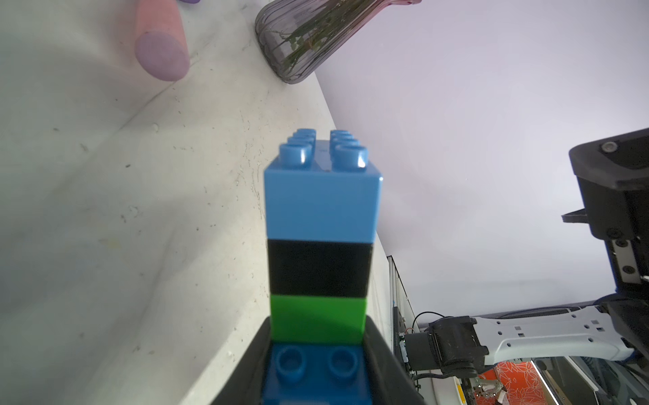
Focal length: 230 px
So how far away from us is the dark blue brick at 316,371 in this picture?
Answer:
7.2 centimeters
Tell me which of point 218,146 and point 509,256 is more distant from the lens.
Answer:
point 509,256
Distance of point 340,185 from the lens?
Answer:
6.3 centimeters
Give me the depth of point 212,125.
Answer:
18.5 centimeters
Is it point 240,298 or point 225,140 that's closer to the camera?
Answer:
point 240,298
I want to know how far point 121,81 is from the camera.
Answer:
12.8 centimeters
